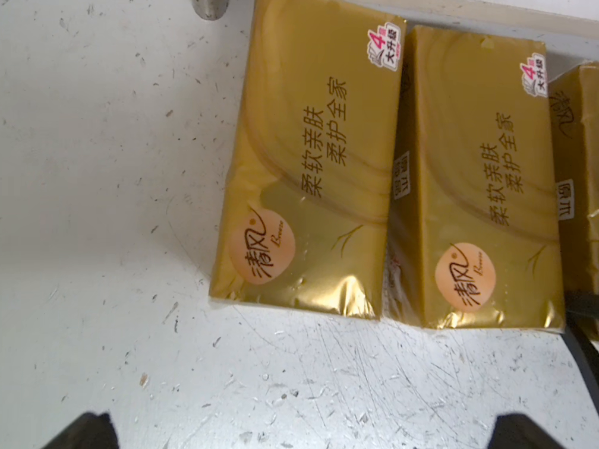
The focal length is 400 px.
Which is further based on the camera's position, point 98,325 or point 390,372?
point 390,372

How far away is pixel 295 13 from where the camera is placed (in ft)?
0.648

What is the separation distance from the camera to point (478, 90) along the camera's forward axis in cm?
21.2

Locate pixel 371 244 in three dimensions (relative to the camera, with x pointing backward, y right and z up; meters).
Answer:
(-0.191, 0.035, -0.009)

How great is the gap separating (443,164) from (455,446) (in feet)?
0.577

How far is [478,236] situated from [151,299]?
18.6cm

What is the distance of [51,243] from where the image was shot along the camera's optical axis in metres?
0.232

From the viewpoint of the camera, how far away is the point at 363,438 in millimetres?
253

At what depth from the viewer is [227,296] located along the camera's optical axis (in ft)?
0.586

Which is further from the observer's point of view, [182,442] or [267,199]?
[182,442]

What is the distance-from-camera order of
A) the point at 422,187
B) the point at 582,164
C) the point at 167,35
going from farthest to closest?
1. the point at 167,35
2. the point at 582,164
3. the point at 422,187

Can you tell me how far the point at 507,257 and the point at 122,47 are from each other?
25.6 centimetres

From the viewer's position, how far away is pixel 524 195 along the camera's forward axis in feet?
0.684

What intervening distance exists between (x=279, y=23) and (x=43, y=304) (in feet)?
0.639

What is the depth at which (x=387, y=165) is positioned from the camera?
200 millimetres

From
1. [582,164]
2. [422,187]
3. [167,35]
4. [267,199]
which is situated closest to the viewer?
[267,199]

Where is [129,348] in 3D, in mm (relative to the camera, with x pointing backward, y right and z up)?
(-234, -98, -67)

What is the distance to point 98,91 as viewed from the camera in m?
0.247

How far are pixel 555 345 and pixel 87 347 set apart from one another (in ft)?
1.013

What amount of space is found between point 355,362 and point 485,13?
0.219 meters

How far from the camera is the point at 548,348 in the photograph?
28.3 cm

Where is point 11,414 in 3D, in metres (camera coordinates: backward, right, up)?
(-0.220, -0.155, -0.095)

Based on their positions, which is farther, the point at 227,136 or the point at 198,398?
the point at 227,136
